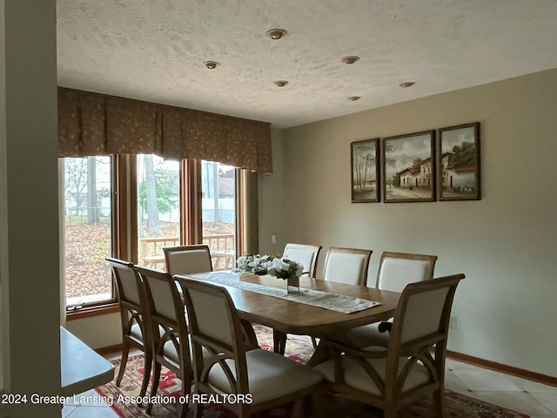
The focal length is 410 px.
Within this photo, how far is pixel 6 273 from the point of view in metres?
0.90

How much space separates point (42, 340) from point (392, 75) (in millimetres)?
3033

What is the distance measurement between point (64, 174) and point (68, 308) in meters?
1.21

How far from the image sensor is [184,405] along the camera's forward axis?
2.33 metres

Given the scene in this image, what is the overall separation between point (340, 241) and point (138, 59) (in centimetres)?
286

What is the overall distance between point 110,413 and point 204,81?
2433 mm

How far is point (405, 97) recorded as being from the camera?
12.8 feet

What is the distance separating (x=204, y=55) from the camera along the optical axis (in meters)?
2.75

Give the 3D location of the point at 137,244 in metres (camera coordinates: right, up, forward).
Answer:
(-1.41, -0.35, 4.07)

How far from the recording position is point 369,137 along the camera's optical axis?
434cm

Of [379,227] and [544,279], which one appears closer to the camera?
[544,279]

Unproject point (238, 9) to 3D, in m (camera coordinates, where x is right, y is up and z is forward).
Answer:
(-0.21, 1.04, 2.11)

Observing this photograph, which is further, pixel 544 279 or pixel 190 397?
pixel 544 279

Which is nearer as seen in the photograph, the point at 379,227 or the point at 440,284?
the point at 440,284

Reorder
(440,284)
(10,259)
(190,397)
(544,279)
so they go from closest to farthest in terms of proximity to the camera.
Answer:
(10,259)
(440,284)
(190,397)
(544,279)

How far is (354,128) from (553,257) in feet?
7.38

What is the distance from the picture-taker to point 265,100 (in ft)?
13.0

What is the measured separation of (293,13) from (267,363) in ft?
6.26

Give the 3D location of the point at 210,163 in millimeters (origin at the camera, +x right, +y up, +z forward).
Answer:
(-790, 528, 4707)

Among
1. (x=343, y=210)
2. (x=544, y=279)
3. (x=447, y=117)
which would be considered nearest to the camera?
(x=544, y=279)

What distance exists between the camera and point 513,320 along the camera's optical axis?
331cm

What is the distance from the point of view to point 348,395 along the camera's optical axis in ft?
7.06

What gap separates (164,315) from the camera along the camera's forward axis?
2.57 meters
